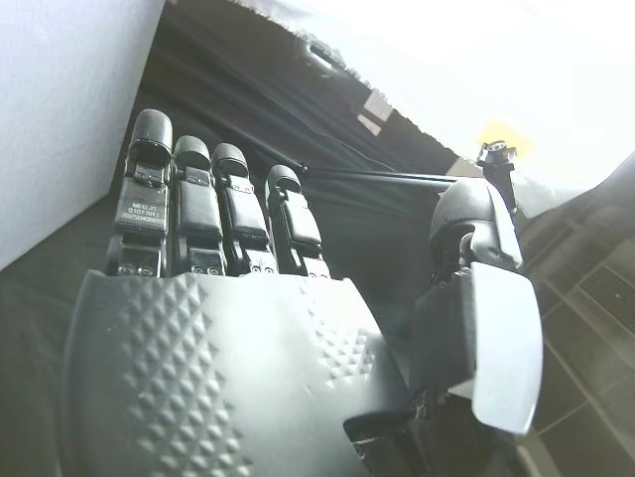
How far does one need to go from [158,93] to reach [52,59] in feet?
1.43

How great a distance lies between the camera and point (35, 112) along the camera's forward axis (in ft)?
0.90

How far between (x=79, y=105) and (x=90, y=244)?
0.19 meters

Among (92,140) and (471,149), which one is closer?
(92,140)

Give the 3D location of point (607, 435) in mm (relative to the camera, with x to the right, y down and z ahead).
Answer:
(1302, 807, 1479)

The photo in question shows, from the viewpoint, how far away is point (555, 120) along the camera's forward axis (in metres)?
0.52

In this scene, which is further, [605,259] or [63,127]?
[605,259]

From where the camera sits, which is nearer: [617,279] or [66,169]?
[66,169]

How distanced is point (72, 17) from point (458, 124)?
0.51 m

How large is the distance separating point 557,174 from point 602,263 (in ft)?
4.80

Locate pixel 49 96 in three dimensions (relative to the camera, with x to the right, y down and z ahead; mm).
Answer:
(-243, -144, 278)

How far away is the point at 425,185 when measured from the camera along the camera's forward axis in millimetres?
548

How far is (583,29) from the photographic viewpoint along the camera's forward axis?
1.402 feet

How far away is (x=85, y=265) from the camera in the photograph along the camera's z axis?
423mm

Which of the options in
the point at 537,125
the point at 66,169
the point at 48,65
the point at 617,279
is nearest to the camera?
the point at 48,65

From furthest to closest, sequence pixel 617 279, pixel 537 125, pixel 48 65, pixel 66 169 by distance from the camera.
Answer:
pixel 617 279
pixel 537 125
pixel 66 169
pixel 48 65

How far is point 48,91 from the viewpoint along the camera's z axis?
0.27m

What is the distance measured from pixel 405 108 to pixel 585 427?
1.86 metres

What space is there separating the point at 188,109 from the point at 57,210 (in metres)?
0.37

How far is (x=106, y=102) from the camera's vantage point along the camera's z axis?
37.1 centimetres

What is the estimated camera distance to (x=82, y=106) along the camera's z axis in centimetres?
33.1

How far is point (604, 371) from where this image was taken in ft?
5.06

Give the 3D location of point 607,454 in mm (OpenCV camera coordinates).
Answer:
(1290, 887, 1460)
